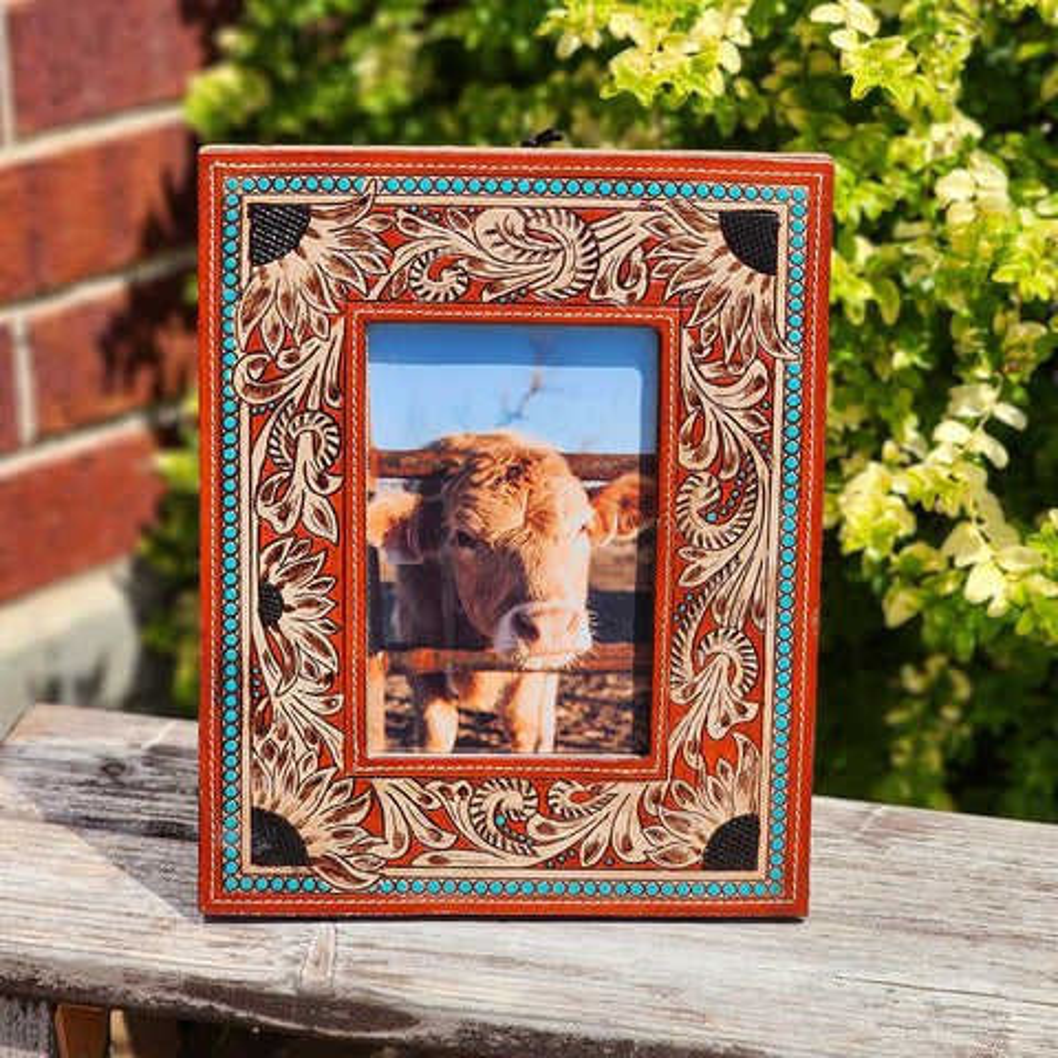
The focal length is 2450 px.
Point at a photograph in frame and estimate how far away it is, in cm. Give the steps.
Location: (512, 532)
Endpoints: (499, 909), (519, 155)
Size in pixels = √((519 - 499)² + (909 - 155)²) = 754 px
Physical size ≈ 25.7 cm
Distance from the camera = focal length · physical size / size in pixels = 2450 · 25.7 / 754 = 83.5 cm
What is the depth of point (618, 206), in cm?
81.3
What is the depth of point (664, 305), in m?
0.82
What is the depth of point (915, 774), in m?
1.12
